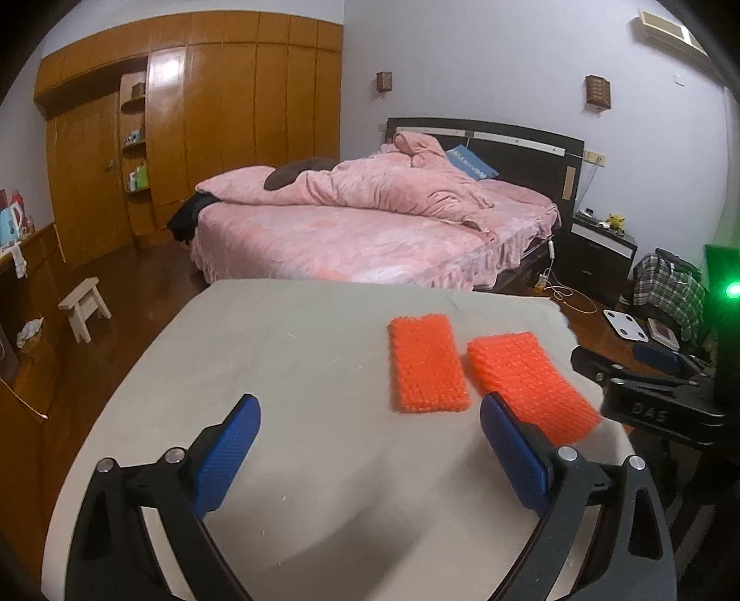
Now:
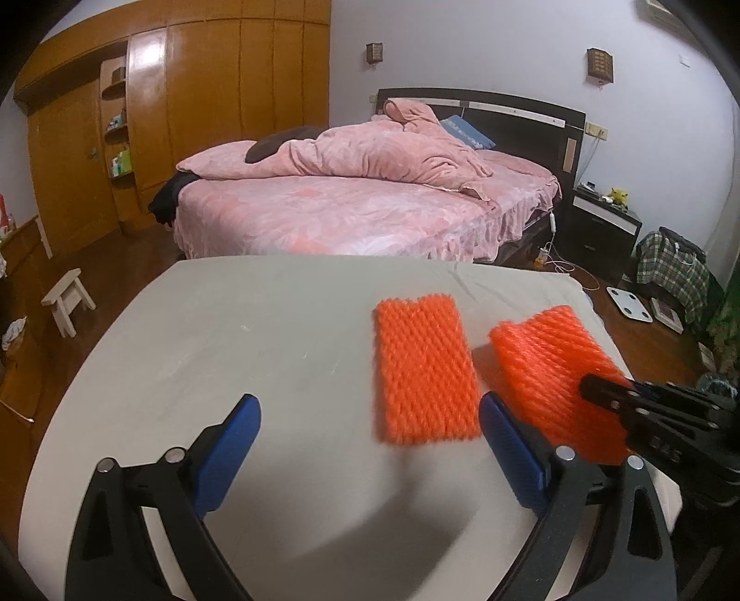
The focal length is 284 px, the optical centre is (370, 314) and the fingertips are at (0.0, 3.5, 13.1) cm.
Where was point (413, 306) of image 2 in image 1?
[418, 322]
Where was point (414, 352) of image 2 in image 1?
[418, 356]
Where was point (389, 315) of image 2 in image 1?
[400, 329]
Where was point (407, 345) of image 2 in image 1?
[413, 351]
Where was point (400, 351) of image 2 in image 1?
[409, 356]
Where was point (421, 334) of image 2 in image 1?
[424, 345]
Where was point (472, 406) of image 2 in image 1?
[466, 411]
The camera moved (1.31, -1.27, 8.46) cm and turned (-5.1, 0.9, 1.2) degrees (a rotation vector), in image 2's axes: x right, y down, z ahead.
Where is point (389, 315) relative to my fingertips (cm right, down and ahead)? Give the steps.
Match in image 1: (400, 329)
Lens distortion: small
With the camera's turn undone = (400, 329) rotated by (5.1, -0.9, -1.2) degrees = (396, 303)
Parallax in y = 303 - 315 = -12 px
Pixels from centre = 303 - 314 = -11 px
Depth = (focal length * move down - pixels from centre * move ahead) / parallax = (284 * (-1.27) - (-11) * 8.46) / (-12) = (-360.68 - (-93.06)) / (-12) = -267.62 / (-12) = 22.3 cm
Right of the camera = (x - centre x) * depth / focal length = (389 - 370) * 22.3 / 284 = 1.5 cm
Down from the camera = (y - centre y) * depth / focal length = (315 - 314) * 22.3 / 284 = 0.1 cm
From the fingertips = (right, down, depth) - fingertips = (1.5, 0.1, 22.3) - (0.0, 3.5, 13.1) = (1.5, -3.4, 9.2) cm
Would the fingertips close on that exact spot? no
